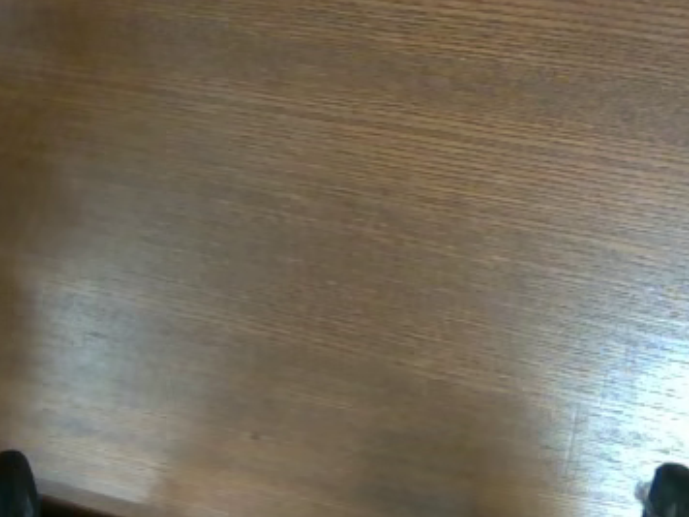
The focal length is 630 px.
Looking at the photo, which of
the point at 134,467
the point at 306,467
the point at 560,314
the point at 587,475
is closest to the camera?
the point at 560,314

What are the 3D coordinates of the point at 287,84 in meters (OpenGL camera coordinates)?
(-0.023, 0.070, -0.253)

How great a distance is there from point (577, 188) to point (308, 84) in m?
0.113

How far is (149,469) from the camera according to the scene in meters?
0.344

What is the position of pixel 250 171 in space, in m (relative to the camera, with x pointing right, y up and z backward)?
(-0.040, 0.037, -0.269)

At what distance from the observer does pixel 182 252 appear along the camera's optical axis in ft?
0.954

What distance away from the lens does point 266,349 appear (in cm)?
29.9

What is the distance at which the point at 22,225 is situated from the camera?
1.006 feet

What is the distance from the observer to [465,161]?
0.248 meters

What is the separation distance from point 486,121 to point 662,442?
159 mm

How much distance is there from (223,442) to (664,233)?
229mm

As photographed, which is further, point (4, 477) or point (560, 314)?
point (560, 314)

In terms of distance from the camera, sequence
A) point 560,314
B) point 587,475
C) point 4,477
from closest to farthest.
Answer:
1. point 4,477
2. point 560,314
3. point 587,475

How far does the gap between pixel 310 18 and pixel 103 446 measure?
252 mm

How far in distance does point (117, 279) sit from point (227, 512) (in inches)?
5.57

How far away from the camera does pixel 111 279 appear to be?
1.002 feet

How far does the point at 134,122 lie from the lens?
274 millimetres

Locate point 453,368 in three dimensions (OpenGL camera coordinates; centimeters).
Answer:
(4.9, -4.9, -28.1)

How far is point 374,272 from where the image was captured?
273 millimetres

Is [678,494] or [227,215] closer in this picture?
[678,494]

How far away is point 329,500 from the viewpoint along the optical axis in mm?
323

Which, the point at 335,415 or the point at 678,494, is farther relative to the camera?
the point at 335,415

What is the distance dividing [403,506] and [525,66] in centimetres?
21.5
